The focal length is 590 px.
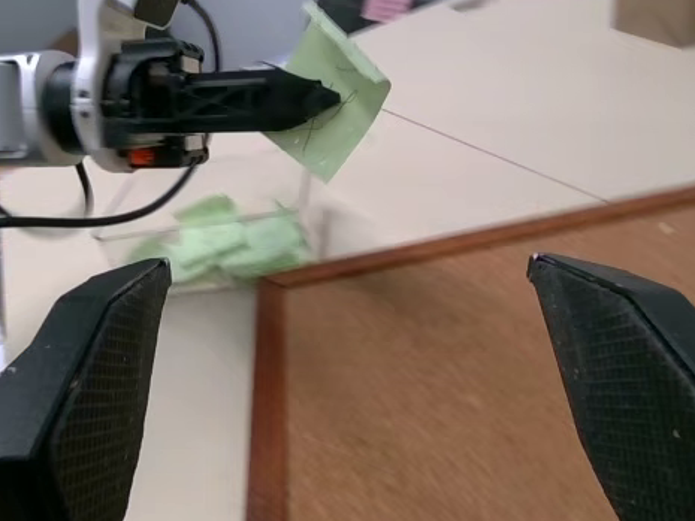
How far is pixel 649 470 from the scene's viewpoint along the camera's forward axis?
0.075 metres

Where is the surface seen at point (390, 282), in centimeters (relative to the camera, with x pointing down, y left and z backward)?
(1.2, -2.4, -34.2)

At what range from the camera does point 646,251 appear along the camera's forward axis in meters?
0.325

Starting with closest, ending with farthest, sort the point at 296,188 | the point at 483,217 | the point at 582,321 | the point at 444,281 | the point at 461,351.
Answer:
1. the point at 582,321
2. the point at 461,351
3. the point at 444,281
4. the point at 483,217
5. the point at 296,188

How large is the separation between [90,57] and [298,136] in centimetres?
9.9

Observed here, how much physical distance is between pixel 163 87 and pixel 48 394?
21.6 cm

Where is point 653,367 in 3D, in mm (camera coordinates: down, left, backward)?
(13, -36, -74)

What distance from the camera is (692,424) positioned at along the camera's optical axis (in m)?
0.067

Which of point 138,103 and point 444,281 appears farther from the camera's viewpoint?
point 444,281

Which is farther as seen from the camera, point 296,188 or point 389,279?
point 296,188

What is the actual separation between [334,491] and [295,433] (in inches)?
1.39

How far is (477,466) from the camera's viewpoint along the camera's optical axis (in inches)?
9.48

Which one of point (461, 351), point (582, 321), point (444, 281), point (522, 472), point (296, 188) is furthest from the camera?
point (296, 188)

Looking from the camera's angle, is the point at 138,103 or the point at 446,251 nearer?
the point at 138,103

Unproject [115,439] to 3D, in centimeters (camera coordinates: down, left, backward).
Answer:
(2.3, 2.9, -7.3)

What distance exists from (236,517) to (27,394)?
20.6cm

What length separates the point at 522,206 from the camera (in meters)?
0.389

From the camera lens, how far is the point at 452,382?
27.7cm

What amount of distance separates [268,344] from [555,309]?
0.234 meters

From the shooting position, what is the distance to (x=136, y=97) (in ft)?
0.818

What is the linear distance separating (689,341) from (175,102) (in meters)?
0.223

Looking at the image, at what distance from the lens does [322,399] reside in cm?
28.2

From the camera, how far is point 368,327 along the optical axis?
31.6 centimetres
